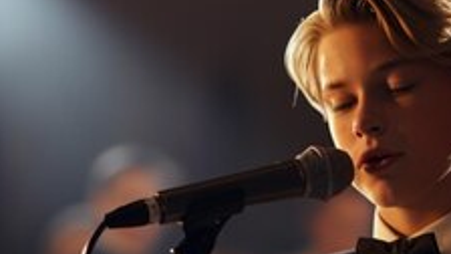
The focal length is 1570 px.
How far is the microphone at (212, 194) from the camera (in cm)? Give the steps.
Edge pixels: (107, 212), (353, 170)
True size across the view ≈ 35.2 cm
Size in the image = sqrt((353 - 107)^2 + (212 - 170)^2) = 250 px
Distance = focal length * true size / size in the image = 1570 * 35.2 / 250 = 221.1 cm
